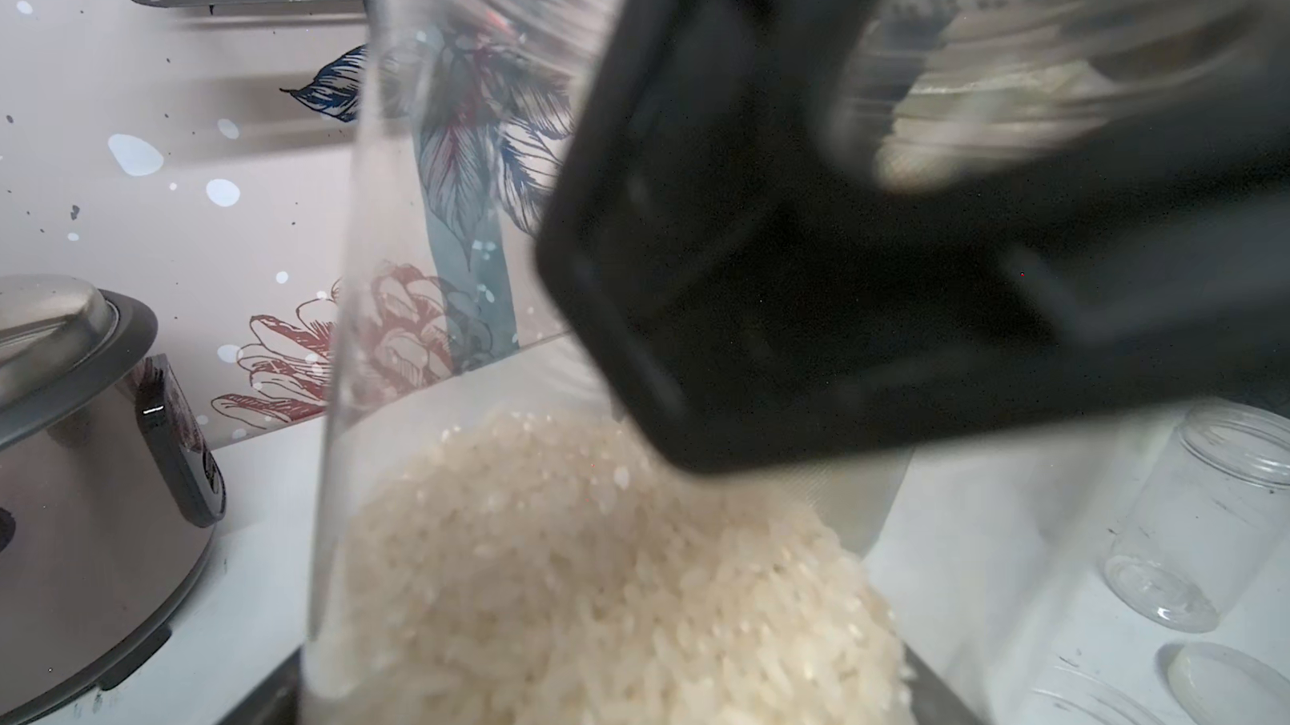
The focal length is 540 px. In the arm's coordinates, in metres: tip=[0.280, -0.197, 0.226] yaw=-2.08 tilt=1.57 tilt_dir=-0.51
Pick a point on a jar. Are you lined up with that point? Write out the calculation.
Jar: at (1234, 481)
Going straight down, the gripper lands: below the picture
Offset right in the picture ≈ 0.329 m
Offset up in the picture ≈ 0.156 m
Picture right, in the arm's axes = (cos(yaw), sin(yaw)) = (cos(-2.08), sin(-2.08)) = (-0.487, -0.873)
Picture up, in the arm's axes = (-sin(yaw), cos(yaw)) = (0.873, -0.487)
Move = offset right * picture right + offset up * picture up = 0.329 * (-0.487, -0.873) + 0.156 * (0.873, -0.487) = (-0.024, -0.363) m
Target = tip + move = (0.280, -0.197) + (-0.024, -0.363) = (0.256, -0.560) m
Length of the move = sqrt((-0.024)^2 + (-0.363)^2) = 0.364 m
Lined up (within 0.02 m)? 0.364 >= 0.02, so no
